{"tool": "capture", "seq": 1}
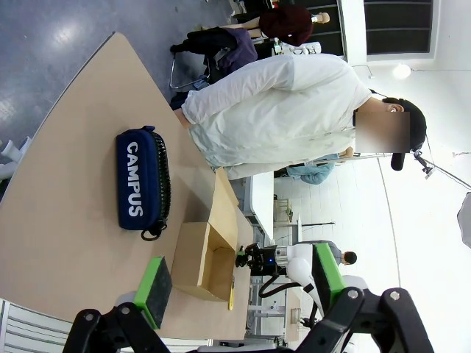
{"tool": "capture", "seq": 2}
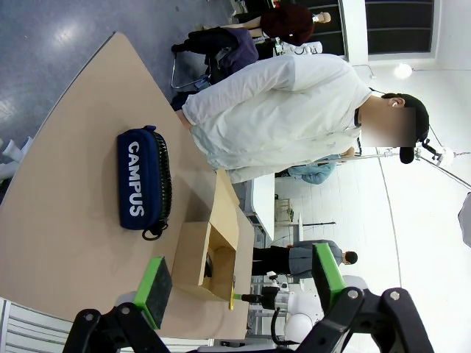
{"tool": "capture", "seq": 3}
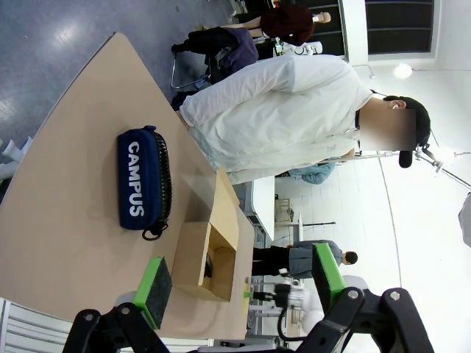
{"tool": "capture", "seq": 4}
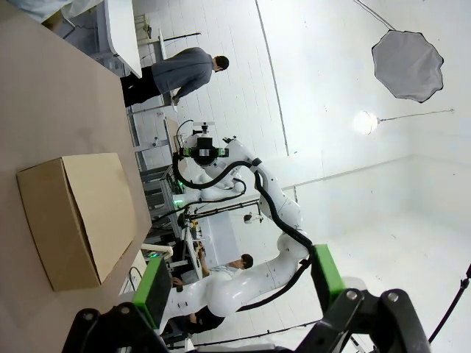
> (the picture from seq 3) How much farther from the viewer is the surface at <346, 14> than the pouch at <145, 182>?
approximately 340.2 centimetres
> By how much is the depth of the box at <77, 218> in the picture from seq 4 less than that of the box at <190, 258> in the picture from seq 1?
37.9 centimetres
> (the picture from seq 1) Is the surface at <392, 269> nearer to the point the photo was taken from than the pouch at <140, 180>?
no
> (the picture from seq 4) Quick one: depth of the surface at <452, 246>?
approximately 335.3 centimetres
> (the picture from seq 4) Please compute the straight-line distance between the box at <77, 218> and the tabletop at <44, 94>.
approximately 25.3 centimetres
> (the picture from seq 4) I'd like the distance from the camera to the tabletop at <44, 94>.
approximately 37.0 centimetres
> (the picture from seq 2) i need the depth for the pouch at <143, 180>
approximately 49.5 centimetres
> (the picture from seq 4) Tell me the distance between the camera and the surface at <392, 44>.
approximately 105.2 centimetres
